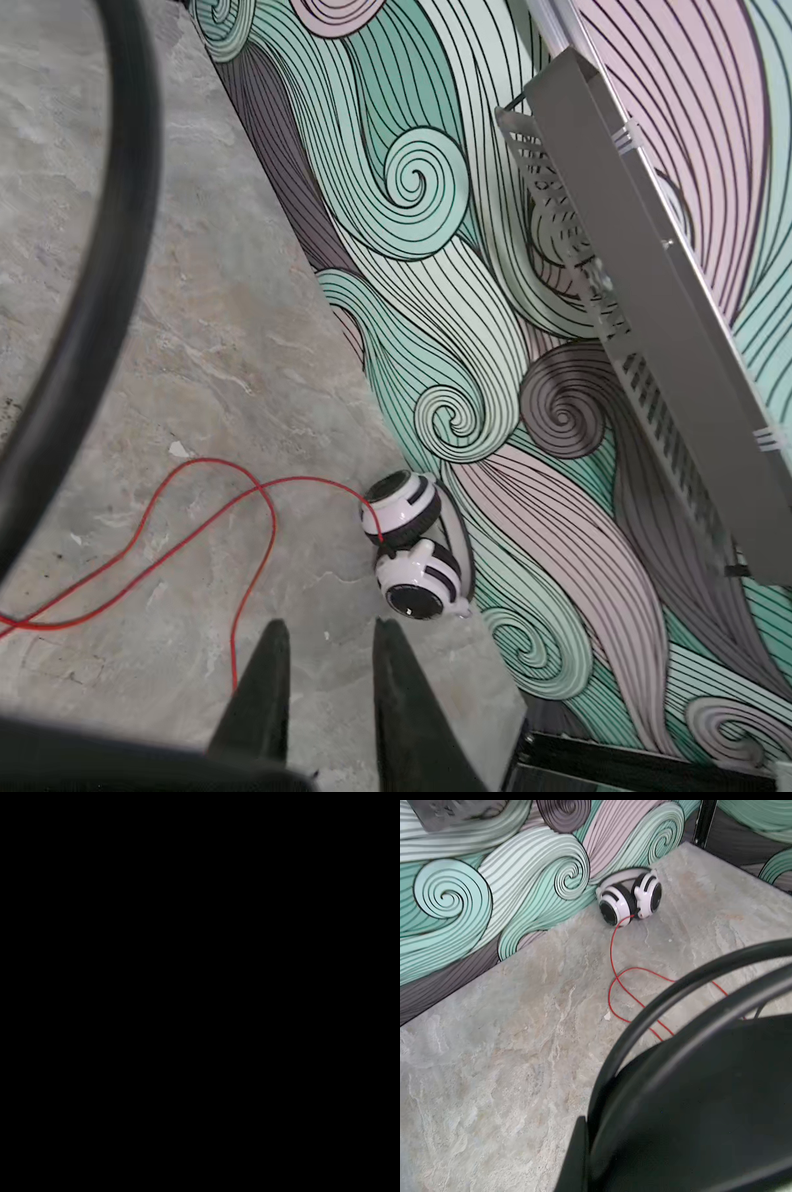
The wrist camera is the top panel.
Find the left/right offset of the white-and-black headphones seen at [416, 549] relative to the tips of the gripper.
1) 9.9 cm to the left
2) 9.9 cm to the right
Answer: 2) 9.9 cm to the right
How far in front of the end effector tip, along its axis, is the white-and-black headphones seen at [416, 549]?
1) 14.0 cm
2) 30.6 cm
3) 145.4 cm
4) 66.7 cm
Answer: 2) 30.6 cm
